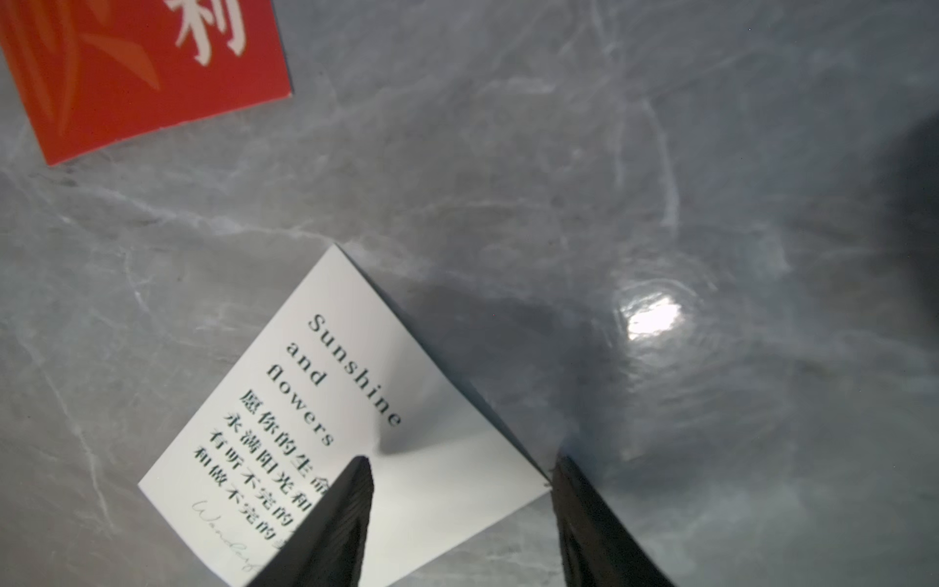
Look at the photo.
Using top-left origin pixel coordinates, which of the white card at 334,390 or the red card at 119,70 has the maximum vertical coordinate?
the white card
If the white card at 334,390 were spun around to face directly away from the red card at 119,70, which side of the picture would it be facing, right or left?
right
Would a block dropped immediately to the image-right of the white card at 334,390 crowd the space between the white card at 334,390 and the red card at 119,70?
no
